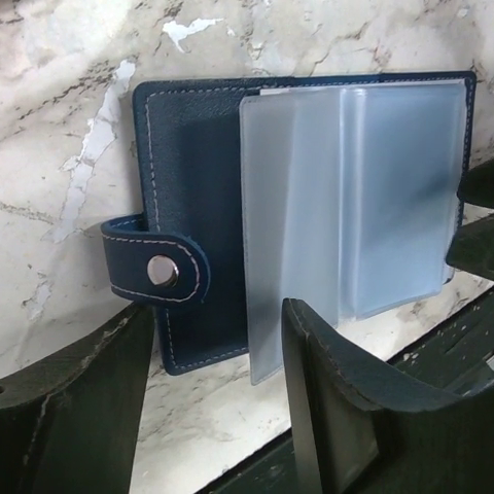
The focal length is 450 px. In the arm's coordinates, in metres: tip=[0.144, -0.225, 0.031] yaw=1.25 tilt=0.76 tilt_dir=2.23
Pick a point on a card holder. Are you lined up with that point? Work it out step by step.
Card holder: at (177, 220)
Spot straight below the gripper: (202, 295)
Error right in the picture: about -0.009 m
Error up in the picture: about 0.028 m
Picture right, in the arm's axes = (cos(yaw), sin(yaw)) = (cos(1.25), sin(1.25)) = (0.315, 0.949)
Picture up, in the arm's axes = (-sin(yaw), cos(yaw)) = (-0.949, 0.315)
Move = error right * picture right + error up * picture up = -0.009 * (0.315, 0.949) + 0.028 * (-0.949, 0.315) = (-0.029, 0.000) m
New position = tip + move = (0.144, -0.225) + (-0.029, 0.000) = (0.115, -0.225) m
Distance to move = sqrt((-0.029)^2 + 0.000^2) = 0.029 m
Lined up (within 0.02 m)? 0.029 >= 0.02, so no
